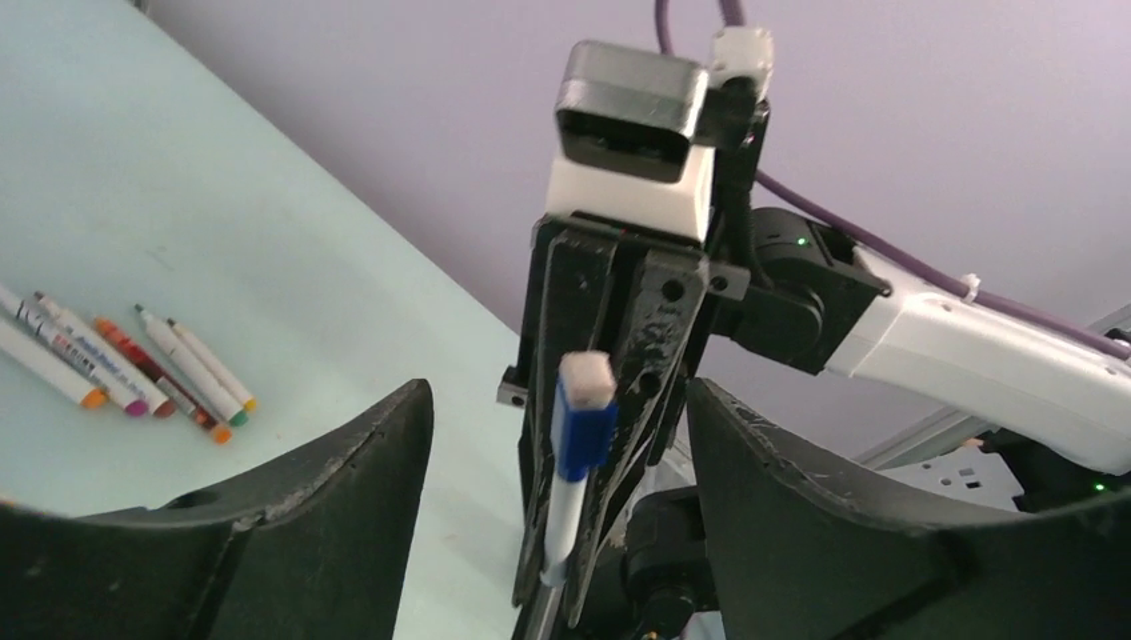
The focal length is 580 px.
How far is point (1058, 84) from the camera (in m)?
0.503
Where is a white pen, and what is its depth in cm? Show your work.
Pixel: (226, 406)
Edge pixels: (135, 307), (242, 424)
Span in pixels = √((242 − 135)² + (424 − 307)²) = 159 px
True span ≈ 11.5 cm
Distance = focal length × true span / span in pixels = 580 × 11.5 / 159 = 41.9 cm
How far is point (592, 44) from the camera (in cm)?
16.5
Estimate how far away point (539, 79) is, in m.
0.595
